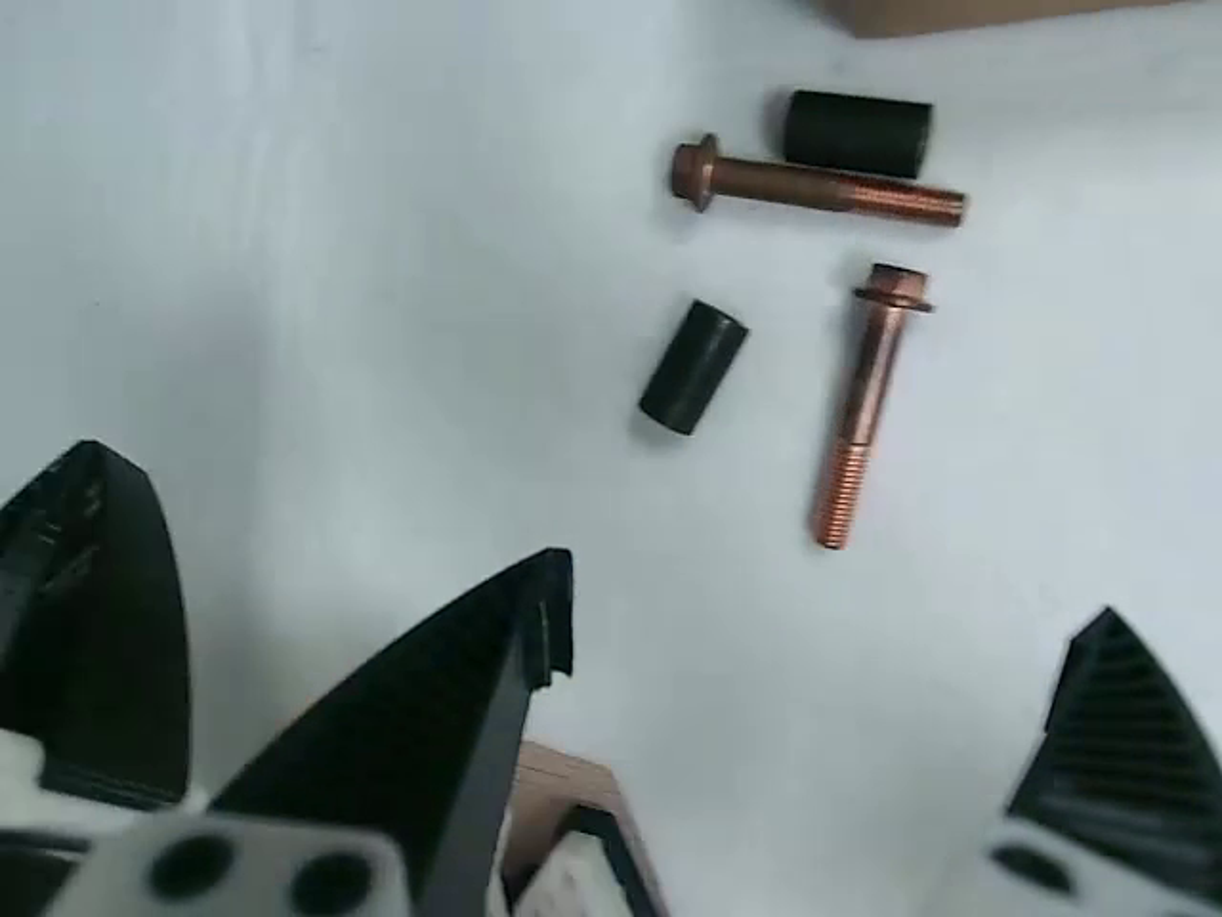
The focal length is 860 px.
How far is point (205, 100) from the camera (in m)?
0.298
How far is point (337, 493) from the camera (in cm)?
29.6
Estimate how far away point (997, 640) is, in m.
0.221
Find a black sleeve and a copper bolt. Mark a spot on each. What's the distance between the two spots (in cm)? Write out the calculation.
Black sleeve: at (858, 130), depth ≈ 20.7 cm
Copper bolt: at (820, 186), depth ≈ 21.7 cm
Offset in the image plane ≈ 1.2 cm
Depth offset = 21.7 − 20.7 = 1.0 cm
Total distance = √(offset in the image plane² + depth offset²) = √(1.2² + 1.0²) = 1.6 cm
